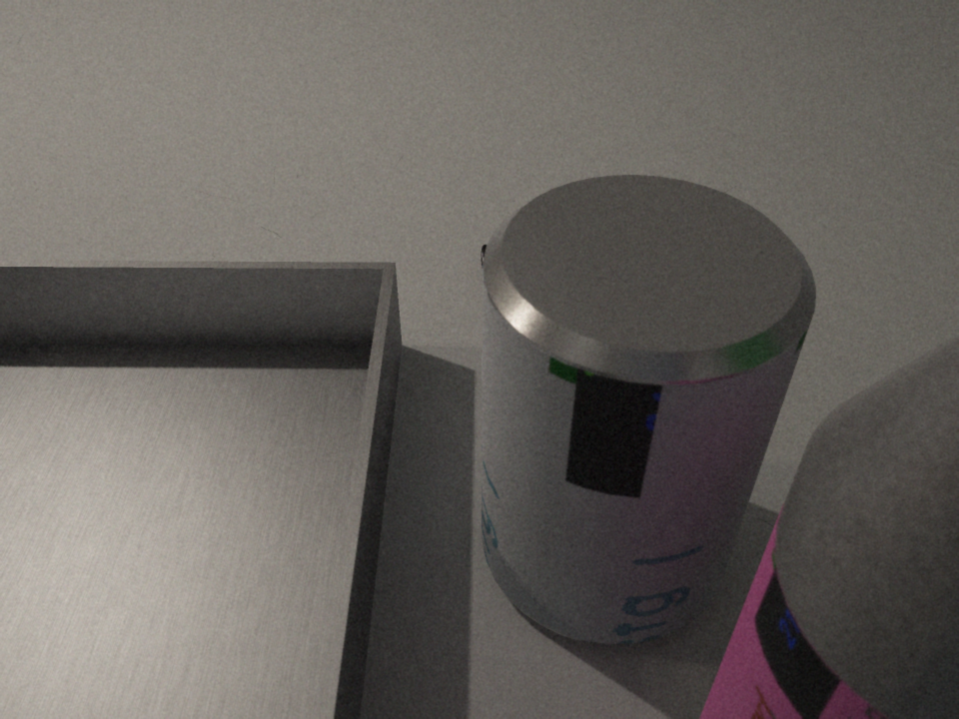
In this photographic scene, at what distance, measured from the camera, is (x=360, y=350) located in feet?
1.073

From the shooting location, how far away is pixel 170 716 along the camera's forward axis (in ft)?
0.734

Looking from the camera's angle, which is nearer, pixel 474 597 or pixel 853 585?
pixel 853 585

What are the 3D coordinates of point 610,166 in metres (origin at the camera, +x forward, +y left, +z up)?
(0.432, -0.066, 0.097)

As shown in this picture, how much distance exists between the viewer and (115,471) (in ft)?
0.930

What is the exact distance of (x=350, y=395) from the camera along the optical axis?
309 mm

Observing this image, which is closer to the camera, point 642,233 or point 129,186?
point 642,233

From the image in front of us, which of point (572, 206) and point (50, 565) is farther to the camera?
point (50, 565)

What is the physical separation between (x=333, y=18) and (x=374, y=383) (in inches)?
15.43

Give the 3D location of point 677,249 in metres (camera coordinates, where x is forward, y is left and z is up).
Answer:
(0.193, -0.044, 0.025)

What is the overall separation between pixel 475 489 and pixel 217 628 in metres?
0.089

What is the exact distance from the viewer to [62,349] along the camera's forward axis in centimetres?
32.8

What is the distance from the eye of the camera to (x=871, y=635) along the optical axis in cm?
11.8

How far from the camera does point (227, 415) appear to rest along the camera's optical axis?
30.2cm

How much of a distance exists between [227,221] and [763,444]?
28.0 cm

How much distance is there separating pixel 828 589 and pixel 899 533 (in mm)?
15

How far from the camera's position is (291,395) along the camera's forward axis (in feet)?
1.015

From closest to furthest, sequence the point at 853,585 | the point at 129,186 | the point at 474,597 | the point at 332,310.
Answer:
the point at 853,585 → the point at 474,597 → the point at 332,310 → the point at 129,186

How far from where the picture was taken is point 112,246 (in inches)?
15.02

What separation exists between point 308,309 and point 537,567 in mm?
141

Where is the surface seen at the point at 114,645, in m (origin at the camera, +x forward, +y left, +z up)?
(0.238, 0.101, -0.079)

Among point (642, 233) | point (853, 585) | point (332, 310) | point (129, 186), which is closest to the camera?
point (853, 585)

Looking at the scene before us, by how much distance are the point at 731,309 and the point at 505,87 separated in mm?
352
